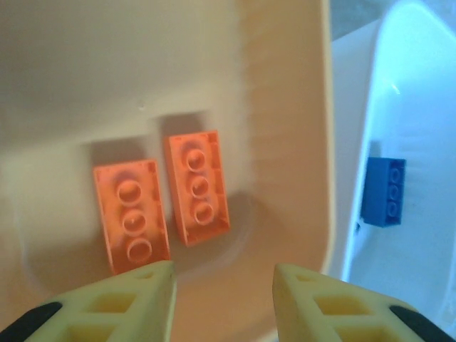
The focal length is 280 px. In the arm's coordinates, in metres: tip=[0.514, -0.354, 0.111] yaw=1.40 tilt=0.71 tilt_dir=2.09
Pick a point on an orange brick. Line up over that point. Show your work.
Orange brick: pixel (127, 187)
Where the gripper would land: (152, 232)
Gap right in the picture ≈ -0.014 m
Gap up in the picture ≈ 0.026 m
Picture right, in the arm's axes = (cos(yaw), sin(yaw)) = (cos(1.40), sin(1.40)) = (0.170, 0.985)
Picture up, in the arm's axes = (-sin(yaw), cos(yaw)) = (-0.985, 0.170)
Move = gap right × picture right + gap up × picture up = -0.014 × (0.170, 0.985) + 0.026 × (-0.985, 0.170) = (-0.028, -0.009) m
Target = tip + move = (0.514, -0.354) + (-0.028, -0.009) = (0.486, -0.363) m
Distance to move = √((-0.028)² + (-0.009)²) = 0.029 m
Lined up already (within 0.02 m)? 0.029 ≥ 0.02, so no
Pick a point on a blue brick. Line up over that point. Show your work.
Blue brick: pixel (385, 172)
Where the gripper would land: (152, 232)
Gap right in the picture ≈ 0.215 m
Gap up in the picture ≈ 0.032 m
Picture right, in the arm's axes = (cos(yaw), sin(yaw)) = (cos(1.40), sin(1.40)) = (0.170, 0.985)
Picture up, in the arm's axes = (-sin(yaw), cos(yaw)) = (-0.985, 0.170)
Move = gap right × picture right + gap up × picture up = 0.215 × (0.170, 0.985) + 0.032 × (-0.985, 0.170) = (0.005, 0.217) m
Target = tip + move = (0.514, -0.354) + (0.005, 0.217) = (0.519, -0.137) m
Distance to move = √(0.005² + 0.217²) = 0.217 m
Lined up already (within 0.02 m)? 0.217 ≥ 0.02, so no
